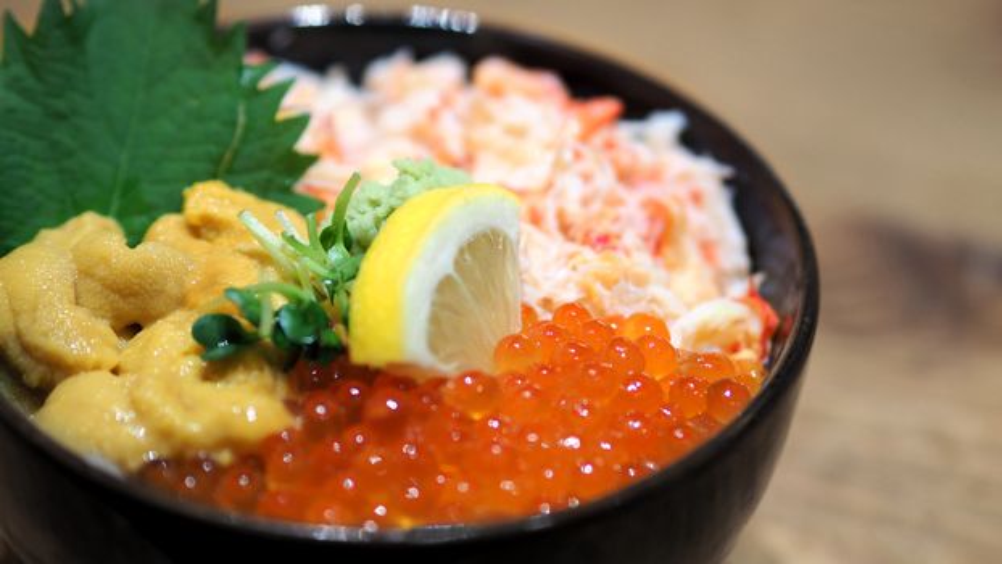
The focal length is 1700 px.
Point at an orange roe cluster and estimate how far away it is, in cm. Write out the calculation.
Position in the image: (484, 429)
Edge pixels: (145, 477), (759, 376)
Size in the image = √((759 - 145)² + (477 - 376)²) = 622 px
Actual size ≈ 8.6 cm
Distance = focal length × actual size / size in the image = 1700 × 8.6 / 622 = 23.5 cm
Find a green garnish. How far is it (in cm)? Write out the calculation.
Position in the image: (300, 297)
Edge pixels: (216, 360), (358, 176)
Size in the image = √((358 - 216)² + (360 - 176)²) = 232 px
Actual size ≈ 3.3 cm
Distance = focal length × actual size / size in the image = 1700 × 3.3 / 232 = 24.2 cm
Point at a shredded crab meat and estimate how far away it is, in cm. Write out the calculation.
Position in the image: (561, 178)
Edge pixels: (281, 66), (774, 323)
Size in the image = √((774 - 281)² + (323 - 66)²) = 556 px
Actual size ≈ 10.0 cm
Distance = focal length × actual size / size in the image = 1700 × 10.0 / 556 = 30.6 cm
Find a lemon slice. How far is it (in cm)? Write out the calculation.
Position in the image: (438, 282)
Edge pixels: (382, 366), (503, 189)
Size in the image = √((503 - 382)² + (366 - 189)²) = 214 px
Actual size ≈ 3.0 cm
Distance = focal length × actual size / size in the image = 1700 × 3.0 / 214 = 23.8 cm
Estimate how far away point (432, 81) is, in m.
0.34
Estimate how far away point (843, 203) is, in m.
0.40
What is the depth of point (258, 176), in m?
0.30
